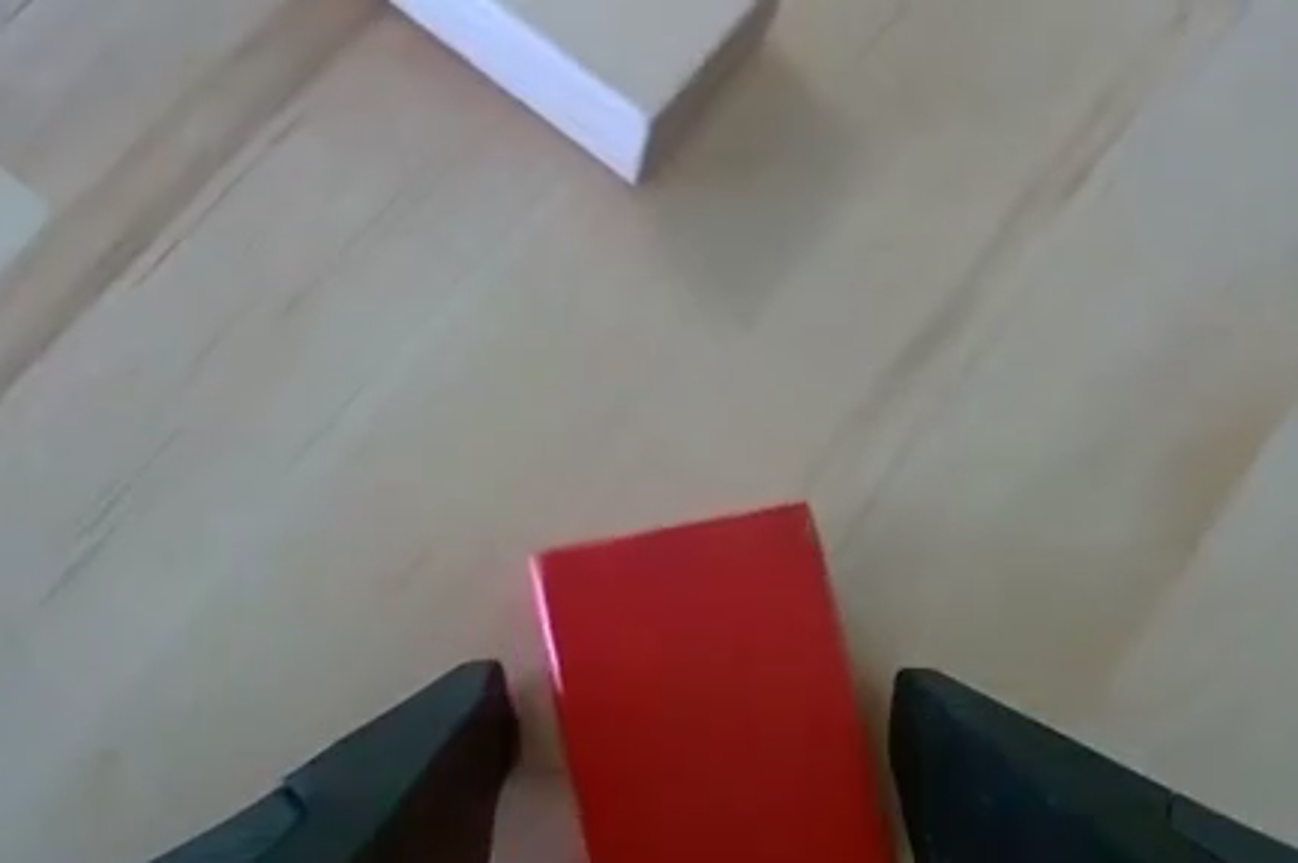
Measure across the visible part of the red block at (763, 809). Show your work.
True size ≈ 2.9 cm
Endpoints: (589, 847), (876, 785)
Size in pixels = sqrt((876 - 589)^2 + (847 - 785)^2) = 294 px
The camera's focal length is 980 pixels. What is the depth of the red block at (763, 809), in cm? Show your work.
Distance = focal length * true size / size in pixels = 980 * 2.9 / 294 = 9.7 cm
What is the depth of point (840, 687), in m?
0.096
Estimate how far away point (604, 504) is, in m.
0.112
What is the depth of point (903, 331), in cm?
11.9
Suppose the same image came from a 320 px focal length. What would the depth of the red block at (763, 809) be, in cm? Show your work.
Distance = focal length * true size / size in pixels = 320 * 2.9 / 294 = 3.2 cm
